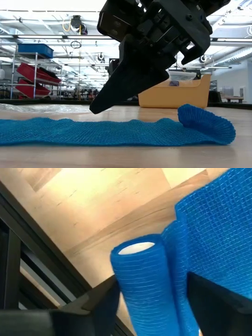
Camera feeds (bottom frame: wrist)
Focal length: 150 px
Shift the hand to face the white core at pixel (136,248): how much over and up or down?
(1) left: 1.1 cm, up: 2.9 cm
(2) left: 1.1 cm, down: 2.9 cm
(1)

I need to line up with the roll at pixel (141,280). How far sideways? Answer in cm.
Left: 0.8 cm.

Could you estimate how far the roll at pixel (141,280) is from the camera?
(1) 8.4 cm
(2) 15.0 cm
(3) 4.7 cm
(4) 26.6 cm
(1)

